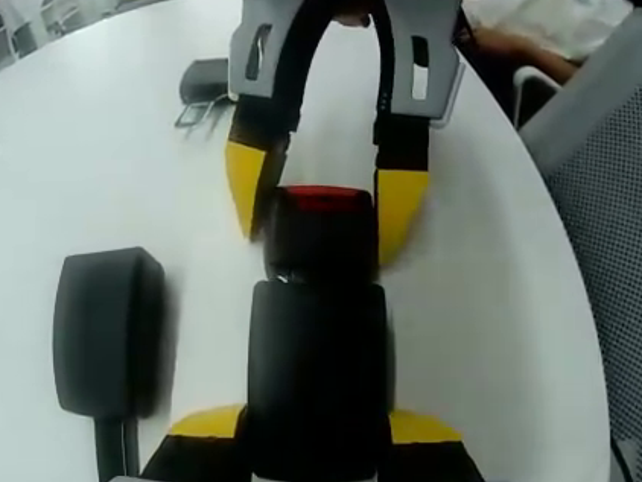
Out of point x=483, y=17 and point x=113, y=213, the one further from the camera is point x=483, y=17.
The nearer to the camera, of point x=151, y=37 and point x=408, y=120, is point x=408, y=120.
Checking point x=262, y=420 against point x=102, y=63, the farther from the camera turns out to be point x=102, y=63.
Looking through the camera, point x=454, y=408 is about 118 millimetres away.
